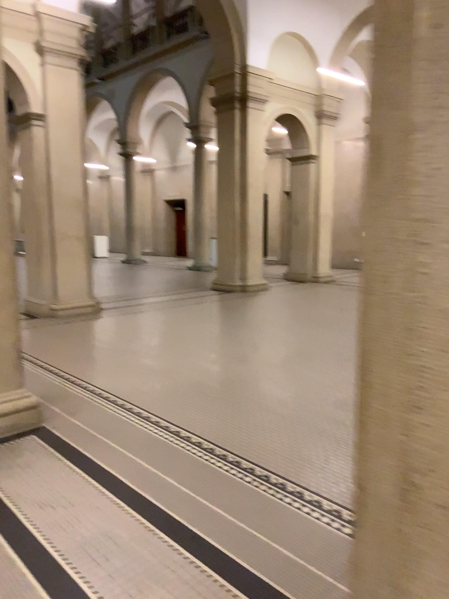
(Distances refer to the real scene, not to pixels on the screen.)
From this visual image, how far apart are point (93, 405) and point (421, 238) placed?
386 cm

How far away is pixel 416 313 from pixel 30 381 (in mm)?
4590

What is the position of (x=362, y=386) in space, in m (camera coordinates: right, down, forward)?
(0.26, 0.17, 0.95)

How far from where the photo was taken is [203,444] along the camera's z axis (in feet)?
11.1

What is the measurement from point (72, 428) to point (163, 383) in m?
1.09

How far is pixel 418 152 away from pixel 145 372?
14.7 feet

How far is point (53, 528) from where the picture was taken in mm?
2455

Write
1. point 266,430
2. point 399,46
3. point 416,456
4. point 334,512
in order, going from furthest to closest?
1. point 266,430
2. point 334,512
3. point 399,46
4. point 416,456

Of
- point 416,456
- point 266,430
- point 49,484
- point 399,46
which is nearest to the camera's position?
point 416,456

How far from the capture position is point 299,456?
320 cm

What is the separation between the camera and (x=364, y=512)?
0.97 metres

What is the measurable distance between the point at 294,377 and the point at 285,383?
208 mm

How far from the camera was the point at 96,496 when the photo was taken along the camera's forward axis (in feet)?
9.04

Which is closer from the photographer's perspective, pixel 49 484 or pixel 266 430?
pixel 49 484

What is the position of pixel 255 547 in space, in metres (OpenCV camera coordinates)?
(0.14, 1.16, 2.31)

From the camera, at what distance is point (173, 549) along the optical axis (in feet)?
7.55

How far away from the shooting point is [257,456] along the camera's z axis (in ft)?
10.6

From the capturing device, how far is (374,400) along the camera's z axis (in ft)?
3.01

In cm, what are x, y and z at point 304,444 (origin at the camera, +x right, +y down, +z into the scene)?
(53, 99, 337)

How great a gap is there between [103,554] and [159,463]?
0.90m

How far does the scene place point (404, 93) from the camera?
0.81m

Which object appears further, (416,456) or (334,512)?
(334,512)
